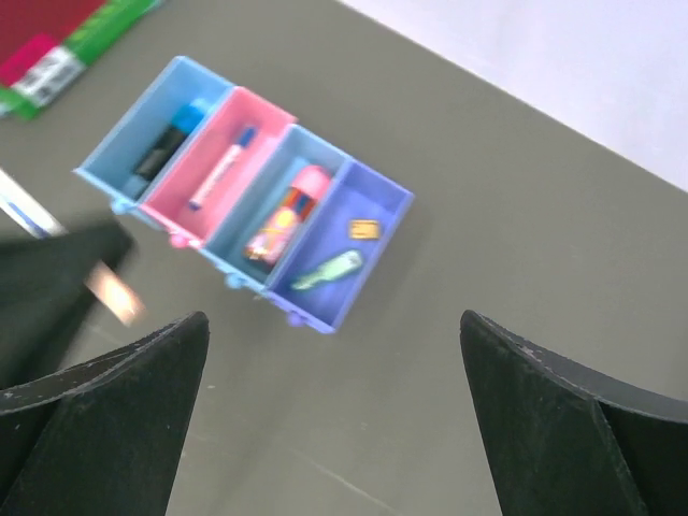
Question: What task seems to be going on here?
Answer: Small items appear to be being sorted into colored bins.

Question: what depth is the green marker at (x=326, y=269) at
Use millimetres. No need to be exact.
Answer: 472 millimetres

Question: How far away does the blue-black highlighter at (x=169, y=145) sit from the point where this was shot, in millimetres? No need to be exact.
Answer: 490 millimetres

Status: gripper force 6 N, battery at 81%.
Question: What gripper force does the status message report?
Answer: 6 N

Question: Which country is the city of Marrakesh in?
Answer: Morocco

Question: Any idea how far the point at (x=220, y=172) is from the tan block at (x=364, y=228), in millimetres? No need to be exact.
Answer: 181 millimetres

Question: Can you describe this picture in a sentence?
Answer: A row of four small blue, pink and purple bins holding various small items sits on a grey surface, with dark gripper fingers in the foreground.

